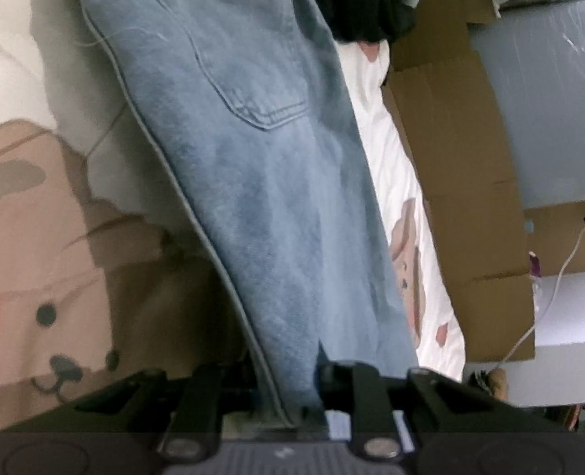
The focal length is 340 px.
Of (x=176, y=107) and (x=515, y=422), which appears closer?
(x=515, y=422)

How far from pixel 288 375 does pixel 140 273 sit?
0.092 m

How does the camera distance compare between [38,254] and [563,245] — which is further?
[563,245]

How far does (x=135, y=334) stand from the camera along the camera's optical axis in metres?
0.145

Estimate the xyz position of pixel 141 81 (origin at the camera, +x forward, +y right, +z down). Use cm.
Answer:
(10.4, -5.3, -5.7)

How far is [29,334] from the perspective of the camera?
10.3 cm

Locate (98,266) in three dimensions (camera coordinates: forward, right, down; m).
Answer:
(0.135, -0.088, 0.012)

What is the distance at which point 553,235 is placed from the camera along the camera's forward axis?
77.1cm

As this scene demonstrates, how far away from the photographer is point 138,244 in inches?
6.05

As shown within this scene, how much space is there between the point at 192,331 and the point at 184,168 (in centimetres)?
9.8

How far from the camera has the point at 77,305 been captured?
0.406 feet

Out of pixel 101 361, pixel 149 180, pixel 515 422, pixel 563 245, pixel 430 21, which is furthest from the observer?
pixel 563 245

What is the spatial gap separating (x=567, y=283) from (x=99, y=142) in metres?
1.151

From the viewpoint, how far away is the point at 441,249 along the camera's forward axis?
722 millimetres

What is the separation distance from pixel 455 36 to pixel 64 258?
771 mm

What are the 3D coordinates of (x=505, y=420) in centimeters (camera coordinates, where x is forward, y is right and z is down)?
(5.8, 4.9, 4.1)

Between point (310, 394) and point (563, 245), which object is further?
point (563, 245)

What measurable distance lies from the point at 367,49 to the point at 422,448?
1.478 ft

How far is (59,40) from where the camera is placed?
0.385 ft

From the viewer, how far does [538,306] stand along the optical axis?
0.629 metres

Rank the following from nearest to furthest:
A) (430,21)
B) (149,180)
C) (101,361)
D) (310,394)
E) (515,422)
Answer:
(515,422) → (310,394) → (101,361) → (149,180) → (430,21)

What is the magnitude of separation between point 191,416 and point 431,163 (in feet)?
2.420

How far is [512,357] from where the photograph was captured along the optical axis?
0.669 metres
